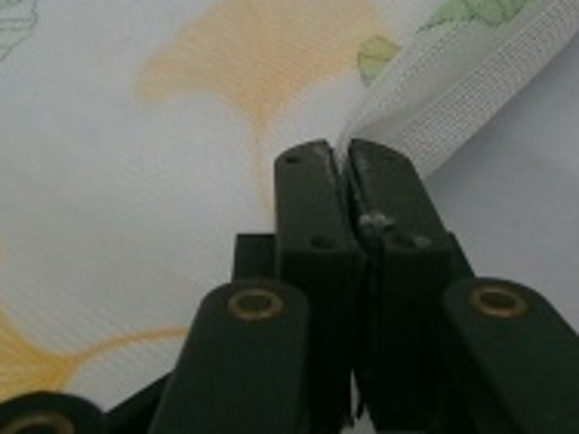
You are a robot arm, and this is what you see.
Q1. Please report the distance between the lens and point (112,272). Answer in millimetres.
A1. About 134 mm from the camera.

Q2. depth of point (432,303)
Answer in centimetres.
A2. I'd estimate 7.9 cm.

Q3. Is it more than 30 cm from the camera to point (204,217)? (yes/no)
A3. No

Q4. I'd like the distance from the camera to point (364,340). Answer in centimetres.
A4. Depth: 8.3 cm.

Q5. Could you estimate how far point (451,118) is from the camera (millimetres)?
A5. 115 mm or so.

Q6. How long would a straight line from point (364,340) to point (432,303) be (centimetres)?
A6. Best guess: 1.0 cm.

